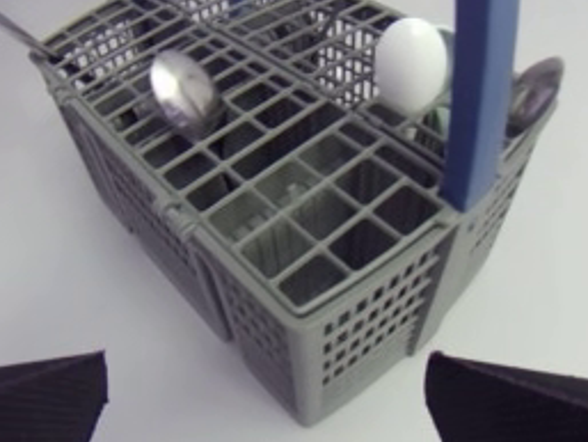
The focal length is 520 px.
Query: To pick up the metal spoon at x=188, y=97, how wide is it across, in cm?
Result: 2.2 centimetres
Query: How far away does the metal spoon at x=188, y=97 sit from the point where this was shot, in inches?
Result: 7.3 inches
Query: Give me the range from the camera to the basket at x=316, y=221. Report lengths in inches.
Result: 6.6 inches
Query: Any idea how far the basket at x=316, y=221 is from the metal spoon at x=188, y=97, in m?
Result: 0.066 metres
